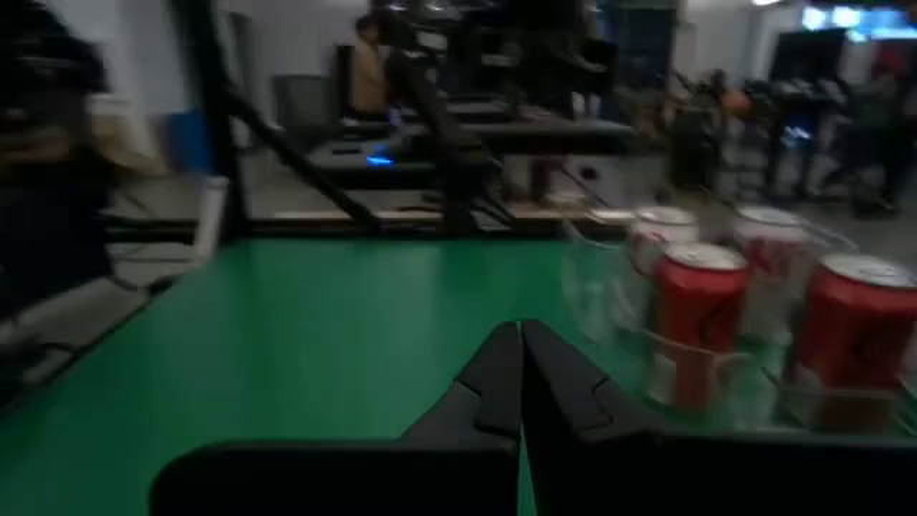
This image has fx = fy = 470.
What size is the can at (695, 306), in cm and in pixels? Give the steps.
True span: about 12.7 cm
Endpoints: (673, 407), (710, 244)
Span in pixels = sqrt((710 - 673)^2 + (407 - 244)^2) = 167 px
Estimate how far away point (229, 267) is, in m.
0.646
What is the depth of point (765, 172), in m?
3.941
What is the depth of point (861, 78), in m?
3.506
